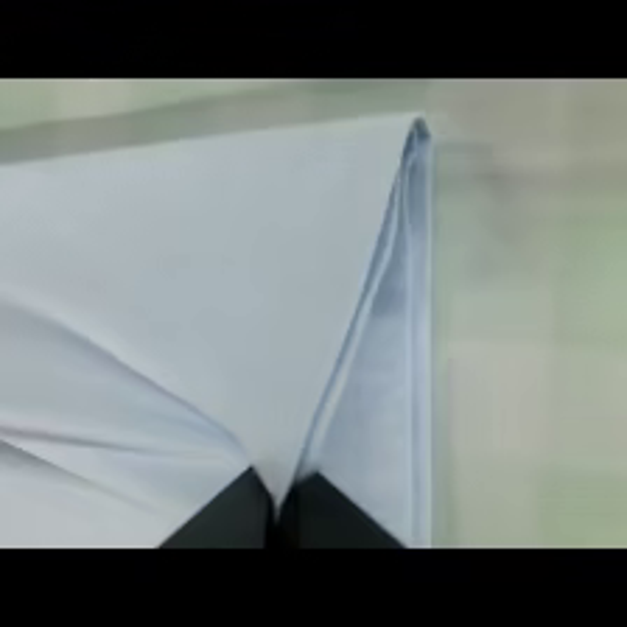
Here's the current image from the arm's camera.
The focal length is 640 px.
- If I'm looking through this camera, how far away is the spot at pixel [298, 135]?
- Approx. 8.6in
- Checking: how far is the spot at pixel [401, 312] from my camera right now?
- Approx. 8.6in
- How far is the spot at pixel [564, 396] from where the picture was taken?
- Approx. 7.9in
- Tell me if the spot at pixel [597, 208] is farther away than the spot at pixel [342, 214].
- No
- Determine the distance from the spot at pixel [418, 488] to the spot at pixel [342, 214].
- Approx. 4.0in
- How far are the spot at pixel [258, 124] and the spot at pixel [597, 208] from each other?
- Approx. 4.5in
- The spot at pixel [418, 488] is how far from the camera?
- Approx. 9.1in
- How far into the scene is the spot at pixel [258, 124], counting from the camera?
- Approx. 8.9in
